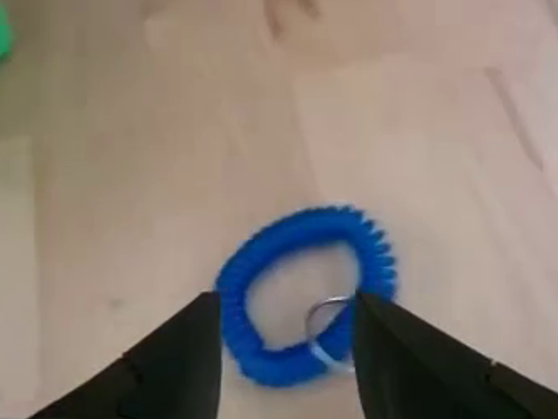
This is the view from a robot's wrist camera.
Estimate how far from the lens the spot at pixel (32, 223) is. I need it in centimeters.
17.4 centimeters

How long would a straight line from the spot at pixel (548, 131) to the spot at pixel (481, 34) be in centimeters?
4.2 centimeters

Depth-wise, the spot at pixel (282, 352) or the spot at pixel (548, 131): which comes first?
the spot at pixel (282, 352)

How far is the spot at pixel (14, 336) located from the spot at pixel (32, 223) in centimeters?
3.7 centimeters

How far does the camera sit from the spot at pixel (14, 336) in centimeters?
15.9 centimeters

